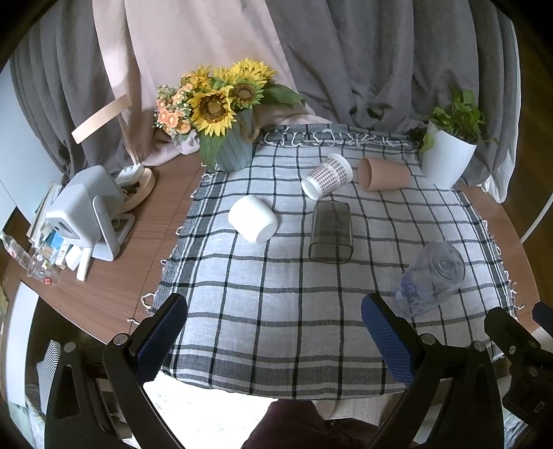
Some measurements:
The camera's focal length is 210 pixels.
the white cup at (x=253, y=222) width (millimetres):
84
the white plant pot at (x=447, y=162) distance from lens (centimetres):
35.5
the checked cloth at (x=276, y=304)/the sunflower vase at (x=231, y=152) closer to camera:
checked cloth
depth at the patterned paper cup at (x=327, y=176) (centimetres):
39.1
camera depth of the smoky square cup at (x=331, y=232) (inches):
14.5
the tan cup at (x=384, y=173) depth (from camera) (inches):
14.9
